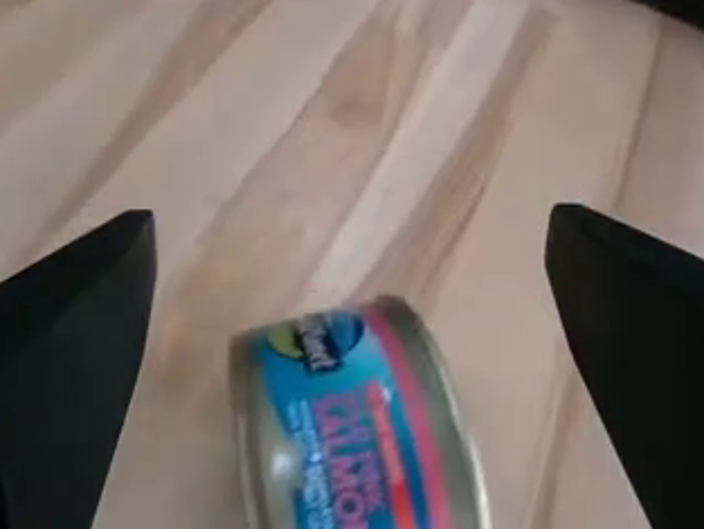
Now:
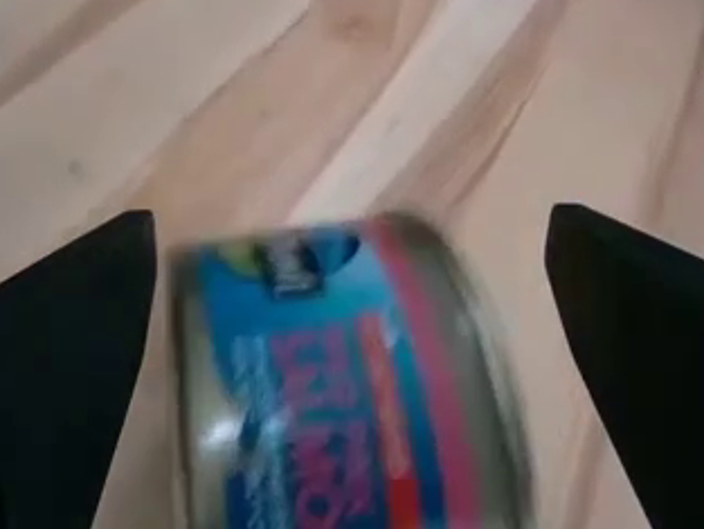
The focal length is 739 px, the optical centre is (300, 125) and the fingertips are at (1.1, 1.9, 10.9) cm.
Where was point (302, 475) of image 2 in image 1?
[336, 494]
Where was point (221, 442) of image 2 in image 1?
[281, 469]
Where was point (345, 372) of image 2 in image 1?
[360, 421]
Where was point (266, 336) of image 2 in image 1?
[308, 400]
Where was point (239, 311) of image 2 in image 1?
[288, 382]
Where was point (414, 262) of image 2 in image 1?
[400, 338]
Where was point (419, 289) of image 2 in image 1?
[404, 359]
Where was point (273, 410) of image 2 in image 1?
[316, 450]
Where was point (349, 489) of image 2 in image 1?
[366, 501]
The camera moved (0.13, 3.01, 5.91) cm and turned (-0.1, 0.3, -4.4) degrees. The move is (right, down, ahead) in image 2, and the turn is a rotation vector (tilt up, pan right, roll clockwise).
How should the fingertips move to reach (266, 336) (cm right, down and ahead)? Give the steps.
Match in image 1: (308, 400)
Lens distortion: small
With the camera's turn undone = (308, 400) rotated by (0.1, -0.3, 4.4) degrees = (283, 398)
Shift in y = 398 - 336 = 62 px
Pixels from centre = 398 - 125 = 273 px
Depth = (focal length * move down - pixels from centre * move ahead) / shift = (739 * 3.01 - 273 * 5.91) / 62 = (2224.39 - 1613.43) / 62 = 610.96 / 62 = 9.9 cm
Right of the camera = (x - centre x) * depth / focal length = (266 - 300) * 9.9 / 739 = -0.5 cm
Down from the camera = (y - centre y) * depth / focal length = (336 - 125) * 9.9 / 739 = 2.8 cm
Offset = (right, down, depth) - fingertips = (-0.5, 2.8, 9.9) - (1.1, 1.9, 10.9) = (-1.6, 0.9, -1.0) cm
If I closed now, would that point be between the fingertips? yes
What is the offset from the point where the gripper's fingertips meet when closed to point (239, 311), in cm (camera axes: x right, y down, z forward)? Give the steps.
Match in image 1: (288, 382)
Lens distortion: small
With the camera's turn undone = (288, 382) rotated by (0.1, -0.3, 4.4) degrees = (265, 379)
Shift in y = 379 - 311 = 68 px
Pixels from centre = 379 - 125 = 254 px
Depth = (focal length * move down - pixels from centre * move ahead) / shift = (739 * 3.01 - 254 * 5.91) / 68 = (2224.39 - 1501.14) / 68 = 723.25 / 68 = 10.6 cm
Right of the camera = (x - centre x) * depth / focal length = (239 - 300) * 10.6 / 739 = -0.9 cm
Down from the camera = (y - centre y) * depth / focal length = (311 - 125) * 10.6 / 739 = 2.7 cm
Offset = (right, down, depth) - fingertips = (-0.9, 2.7, 10.6) - (1.1, 1.9, 10.9) = (-2.0, 0.8, -0.3) cm
If I closed now, would that point be between the fingertips? yes
